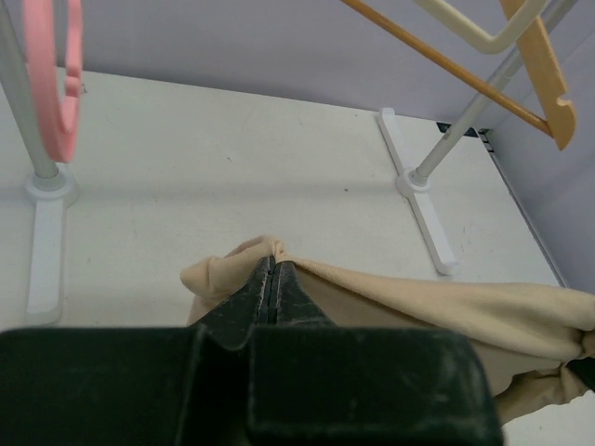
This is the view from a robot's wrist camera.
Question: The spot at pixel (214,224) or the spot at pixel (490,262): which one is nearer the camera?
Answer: the spot at pixel (214,224)

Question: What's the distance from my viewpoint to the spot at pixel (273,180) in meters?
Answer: 0.604 metres

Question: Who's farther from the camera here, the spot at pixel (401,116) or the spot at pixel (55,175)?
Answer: the spot at pixel (401,116)

